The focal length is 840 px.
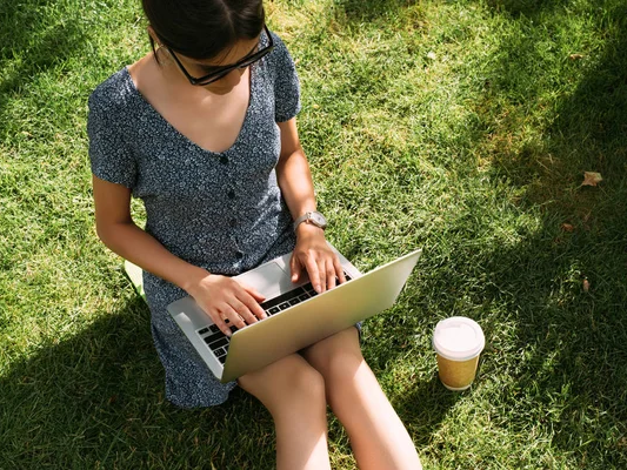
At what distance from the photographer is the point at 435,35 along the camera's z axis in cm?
457

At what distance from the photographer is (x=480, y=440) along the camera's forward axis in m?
3.11

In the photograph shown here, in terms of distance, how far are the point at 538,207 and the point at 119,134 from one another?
205 centimetres

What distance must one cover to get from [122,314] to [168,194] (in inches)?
40.0

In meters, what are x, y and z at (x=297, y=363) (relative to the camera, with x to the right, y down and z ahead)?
(-0.05, 0.42, 2.77)

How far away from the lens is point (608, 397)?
10.5ft

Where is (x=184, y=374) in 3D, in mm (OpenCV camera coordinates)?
(-467, 503, 3035)

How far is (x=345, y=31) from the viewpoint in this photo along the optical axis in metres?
4.64

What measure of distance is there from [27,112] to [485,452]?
278 cm

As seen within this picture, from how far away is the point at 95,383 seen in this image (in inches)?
130

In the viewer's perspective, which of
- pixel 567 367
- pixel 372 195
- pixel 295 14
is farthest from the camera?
pixel 295 14

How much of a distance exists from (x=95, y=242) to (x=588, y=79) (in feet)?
8.42

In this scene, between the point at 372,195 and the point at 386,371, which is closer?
the point at 386,371

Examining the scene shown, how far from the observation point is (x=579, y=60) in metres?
4.37

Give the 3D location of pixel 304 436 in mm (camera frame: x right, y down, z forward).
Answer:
(-29, 628, 2621)

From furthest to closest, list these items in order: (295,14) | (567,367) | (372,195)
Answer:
(295,14) > (372,195) > (567,367)

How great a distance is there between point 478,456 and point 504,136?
5.58 ft

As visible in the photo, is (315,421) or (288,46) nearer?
(315,421)

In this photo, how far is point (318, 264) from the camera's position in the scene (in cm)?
279

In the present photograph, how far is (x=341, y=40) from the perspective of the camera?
181 inches

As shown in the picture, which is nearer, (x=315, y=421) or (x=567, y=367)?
(x=315, y=421)

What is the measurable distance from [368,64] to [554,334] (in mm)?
1831

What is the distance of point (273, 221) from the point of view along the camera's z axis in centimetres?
301
